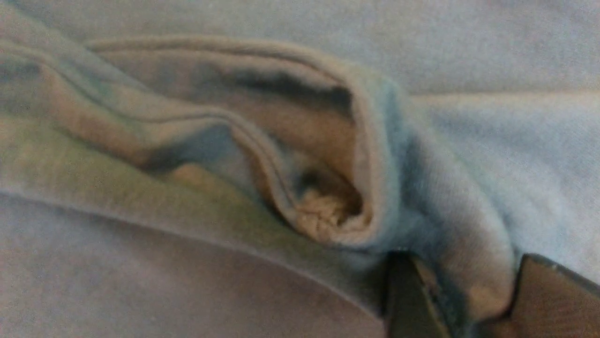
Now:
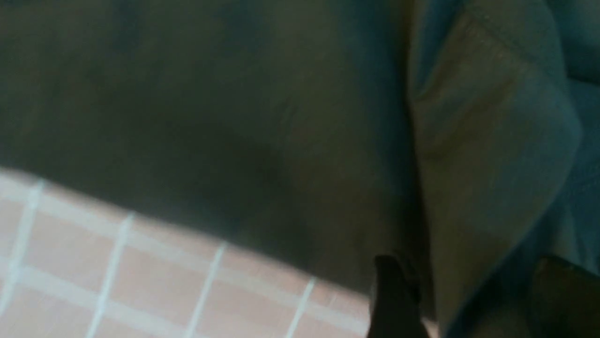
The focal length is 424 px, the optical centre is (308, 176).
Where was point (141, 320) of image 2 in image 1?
out of view
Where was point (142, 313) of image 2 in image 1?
out of view
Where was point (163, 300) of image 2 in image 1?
out of view
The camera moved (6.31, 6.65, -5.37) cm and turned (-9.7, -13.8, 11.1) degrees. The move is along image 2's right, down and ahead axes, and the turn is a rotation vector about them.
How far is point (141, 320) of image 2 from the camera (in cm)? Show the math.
Match in image 1: out of view, so can't triangulate
Estimated depth: about 21.7 cm
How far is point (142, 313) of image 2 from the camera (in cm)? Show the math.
Match in image 1: out of view, so can't triangulate
Estimated depth: about 21.6 cm
